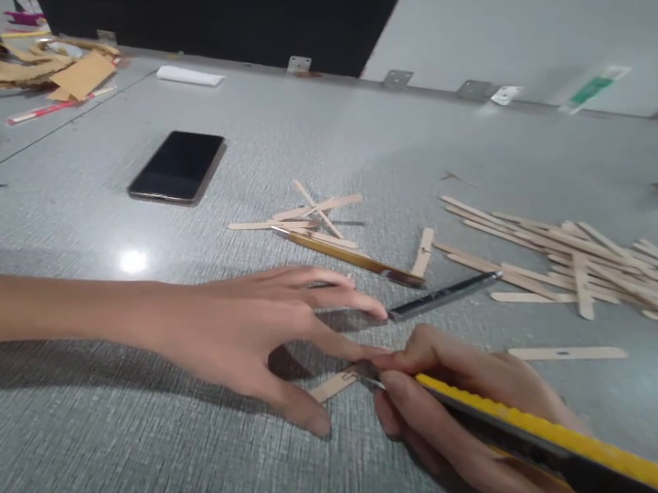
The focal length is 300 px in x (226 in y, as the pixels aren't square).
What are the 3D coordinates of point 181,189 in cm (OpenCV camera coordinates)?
(-15.4, -7.8, 28.5)

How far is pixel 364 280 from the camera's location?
296 millimetres

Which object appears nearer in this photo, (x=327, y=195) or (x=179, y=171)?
(x=179, y=171)

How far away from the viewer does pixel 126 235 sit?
0.783 feet

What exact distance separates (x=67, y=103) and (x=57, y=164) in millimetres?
196

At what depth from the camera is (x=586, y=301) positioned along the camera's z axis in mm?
356

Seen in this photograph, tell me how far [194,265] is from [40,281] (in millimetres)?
118

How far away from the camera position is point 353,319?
26.6cm

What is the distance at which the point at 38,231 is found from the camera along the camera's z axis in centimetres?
20.9

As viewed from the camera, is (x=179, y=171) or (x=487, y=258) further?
(x=487, y=258)

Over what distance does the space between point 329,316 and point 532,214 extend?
311mm

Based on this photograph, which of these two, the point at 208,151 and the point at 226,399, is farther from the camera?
the point at 208,151

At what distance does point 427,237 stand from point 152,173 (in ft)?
1.016

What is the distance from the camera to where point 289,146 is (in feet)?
1.340

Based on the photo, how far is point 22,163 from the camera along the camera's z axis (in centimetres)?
24.5

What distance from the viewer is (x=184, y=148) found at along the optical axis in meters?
0.324

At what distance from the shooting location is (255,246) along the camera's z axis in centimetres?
28.1

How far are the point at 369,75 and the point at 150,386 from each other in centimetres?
80.1

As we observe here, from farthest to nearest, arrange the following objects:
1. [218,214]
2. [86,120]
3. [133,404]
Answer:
[86,120] > [218,214] > [133,404]

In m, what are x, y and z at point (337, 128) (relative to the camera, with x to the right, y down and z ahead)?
(0.016, -0.253, 0.479)

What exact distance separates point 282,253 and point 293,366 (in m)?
0.117

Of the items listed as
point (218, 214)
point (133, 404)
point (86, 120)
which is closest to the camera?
point (133, 404)

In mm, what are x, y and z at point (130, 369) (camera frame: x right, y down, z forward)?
(-130, 111, 185)
